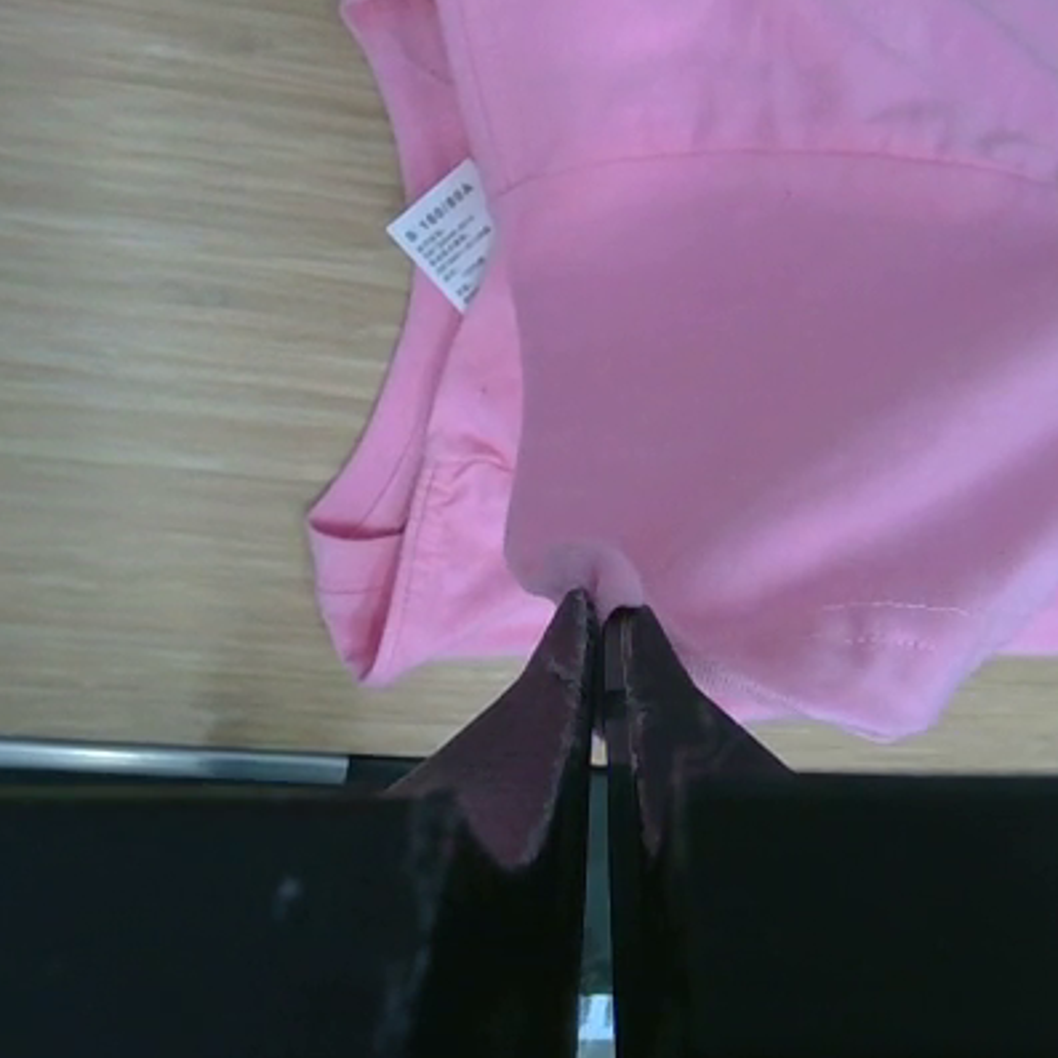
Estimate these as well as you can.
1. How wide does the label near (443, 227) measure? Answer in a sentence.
It's about 1.0 in across.
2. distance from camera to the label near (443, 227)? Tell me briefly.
Roughly 11.5 in from the viewpoint.
